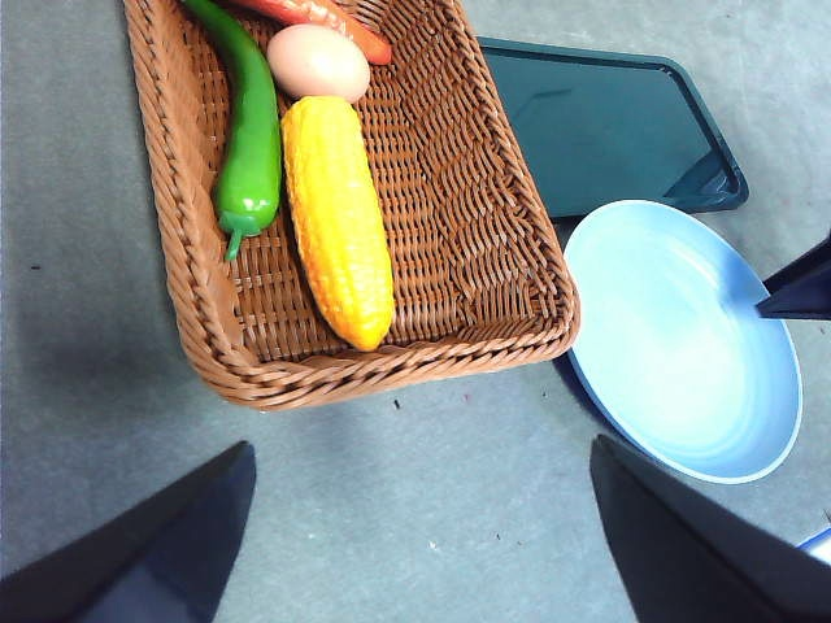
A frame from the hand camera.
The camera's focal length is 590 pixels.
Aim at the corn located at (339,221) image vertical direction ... Up
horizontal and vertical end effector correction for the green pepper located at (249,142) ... Left by 89 millimetres; up by 47 millimetres
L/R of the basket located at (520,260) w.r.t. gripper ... Right
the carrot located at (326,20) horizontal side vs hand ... Left
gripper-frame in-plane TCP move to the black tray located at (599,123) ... Right by 143 millimetres; up by 46 millimetres
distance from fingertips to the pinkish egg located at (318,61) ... 275 millimetres
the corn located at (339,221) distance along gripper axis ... 176 millimetres
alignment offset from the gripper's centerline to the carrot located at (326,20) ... Left by 59 millimetres; up by 110 millimetres
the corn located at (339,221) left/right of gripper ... Left
